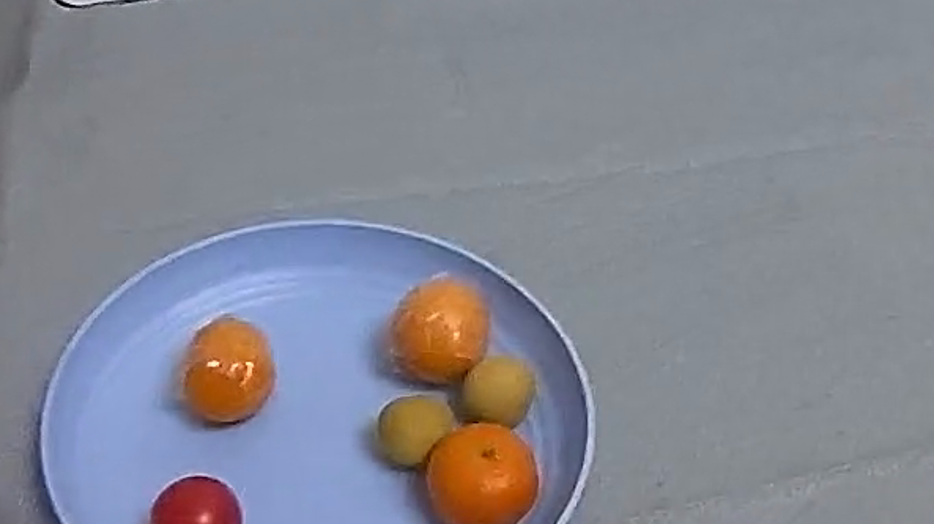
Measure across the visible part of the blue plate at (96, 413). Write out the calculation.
True size ~ 20.3 cm
Edges: (49, 508), (559, 325)
Size in pixels = sqrt((559 - 49)**2 + (508 - 325)**2) = 542 px
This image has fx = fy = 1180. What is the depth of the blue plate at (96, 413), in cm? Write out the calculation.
Distance from the camera = focal length * true size / size in pixels = 1180 * 20.3 / 542 = 44.2 cm
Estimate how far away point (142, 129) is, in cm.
56.8
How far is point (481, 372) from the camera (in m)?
0.438
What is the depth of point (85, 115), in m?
0.571
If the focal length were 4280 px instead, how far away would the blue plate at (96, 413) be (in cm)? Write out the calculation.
Distance from the camera = focal length * true size / size in pixels = 4280 * 20.3 / 542 = 160.3 cm
